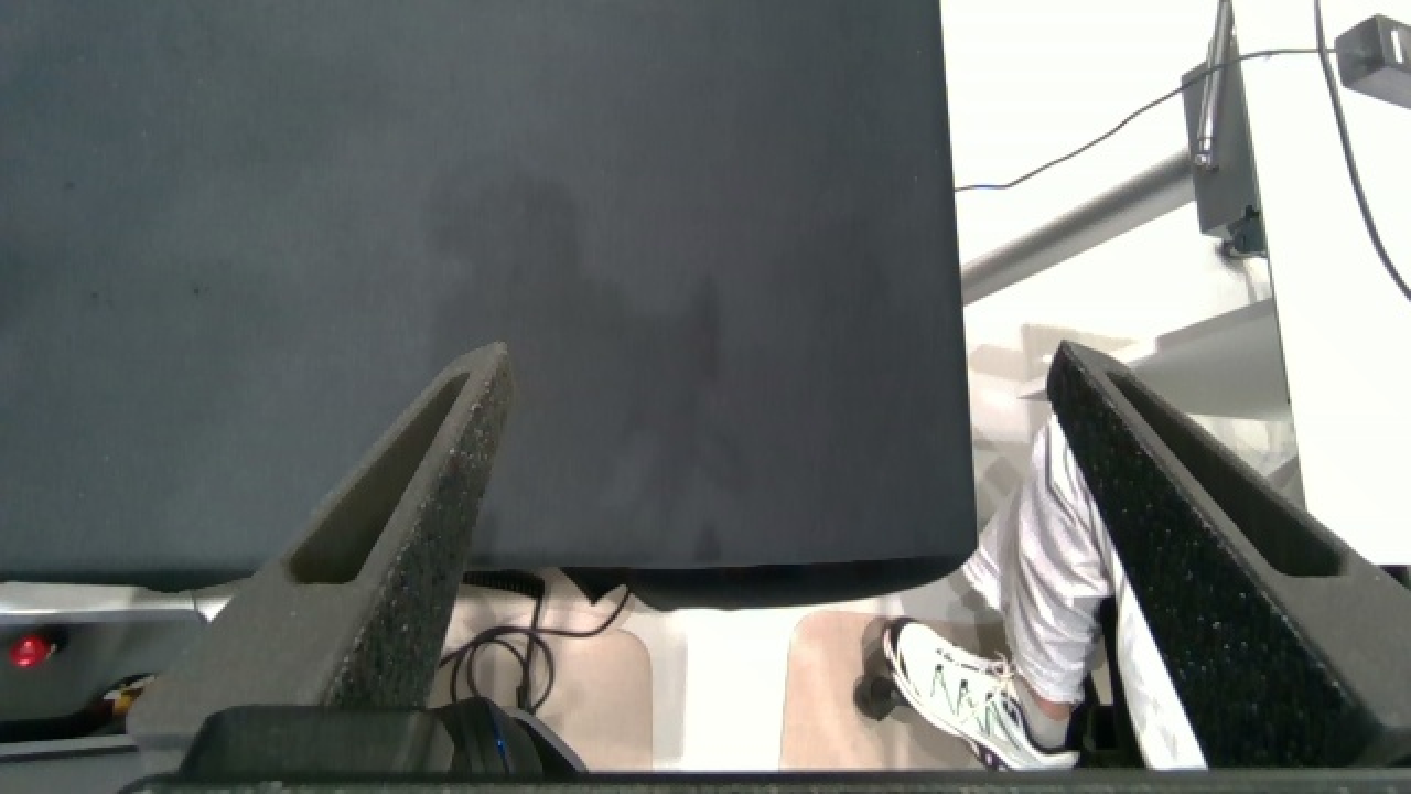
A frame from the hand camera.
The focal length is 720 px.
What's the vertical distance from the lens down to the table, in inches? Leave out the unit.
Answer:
12.5
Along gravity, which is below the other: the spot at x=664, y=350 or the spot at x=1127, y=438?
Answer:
spot at x=664, y=350
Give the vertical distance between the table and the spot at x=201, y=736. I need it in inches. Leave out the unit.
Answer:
9.7
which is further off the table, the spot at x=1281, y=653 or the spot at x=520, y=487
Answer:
spot at x=1281, y=653
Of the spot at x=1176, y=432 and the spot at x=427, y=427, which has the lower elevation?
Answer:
spot at x=427, y=427
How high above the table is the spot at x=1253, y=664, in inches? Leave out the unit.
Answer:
10.3
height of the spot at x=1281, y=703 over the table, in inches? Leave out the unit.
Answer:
10.4
